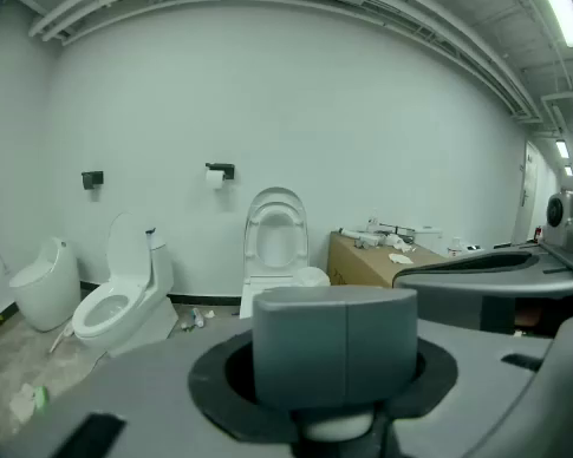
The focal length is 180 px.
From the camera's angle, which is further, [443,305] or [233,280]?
[233,280]

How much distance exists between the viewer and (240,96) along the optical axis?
107.9 cm

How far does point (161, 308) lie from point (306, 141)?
1.552 metres

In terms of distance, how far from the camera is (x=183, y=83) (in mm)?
1017

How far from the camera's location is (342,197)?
1.292 metres

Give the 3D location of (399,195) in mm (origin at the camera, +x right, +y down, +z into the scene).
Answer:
(950, -287, 1299)

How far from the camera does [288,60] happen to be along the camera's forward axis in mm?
1018

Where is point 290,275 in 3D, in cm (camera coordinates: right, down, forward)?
(1.8, 28.4, 107.1)

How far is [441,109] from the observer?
3.663 ft

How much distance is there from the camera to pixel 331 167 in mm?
1235

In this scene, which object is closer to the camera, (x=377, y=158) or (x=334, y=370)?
(x=334, y=370)

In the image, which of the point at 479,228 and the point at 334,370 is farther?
the point at 479,228

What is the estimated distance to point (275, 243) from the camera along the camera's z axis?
1.090 m

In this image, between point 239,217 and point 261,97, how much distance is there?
2.865 feet

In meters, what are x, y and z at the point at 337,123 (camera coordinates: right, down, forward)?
(0.353, -0.785, 1.157)

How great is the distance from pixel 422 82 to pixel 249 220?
193.5 centimetres

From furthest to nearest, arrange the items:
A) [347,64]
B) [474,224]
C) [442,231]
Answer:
1. [474,224]
2. [442,231]
3. [347,64]

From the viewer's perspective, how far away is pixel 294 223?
40.28 inches

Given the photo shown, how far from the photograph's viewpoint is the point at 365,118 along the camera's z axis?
1149 millimetres

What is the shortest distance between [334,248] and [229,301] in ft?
3.237

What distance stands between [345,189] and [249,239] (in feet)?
2.582

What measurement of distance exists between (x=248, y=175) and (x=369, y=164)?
0.911 metres

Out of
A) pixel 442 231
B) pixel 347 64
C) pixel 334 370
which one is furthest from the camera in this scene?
pixel 442 231
